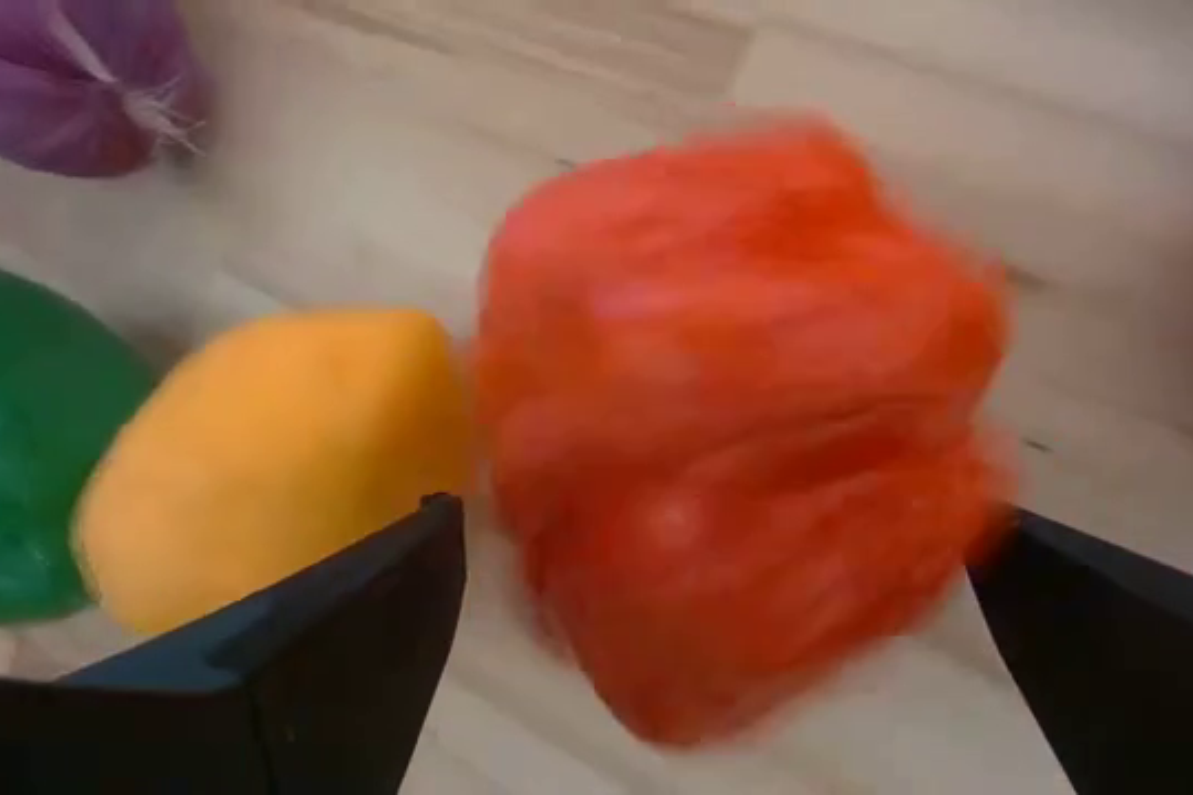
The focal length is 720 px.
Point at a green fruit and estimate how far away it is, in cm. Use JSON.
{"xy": [54, 376], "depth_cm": 14.1}
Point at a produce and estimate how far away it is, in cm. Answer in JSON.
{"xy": [294, 438], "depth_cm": 11.3}
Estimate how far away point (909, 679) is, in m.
0.132
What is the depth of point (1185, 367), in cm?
12.1
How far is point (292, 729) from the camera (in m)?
0.064
